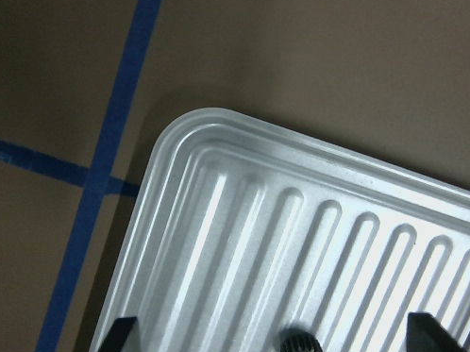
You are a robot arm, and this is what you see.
How much up or down, in gripper terms, separates the jaws' aim from the ribbed metal tray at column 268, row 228 (m)? Count down as positive. Answer: -0.022
Teleop check — nudging the hand 0.03 m forward, would it still be short of the ribbed metal tray? Return a boolean. Answer: true
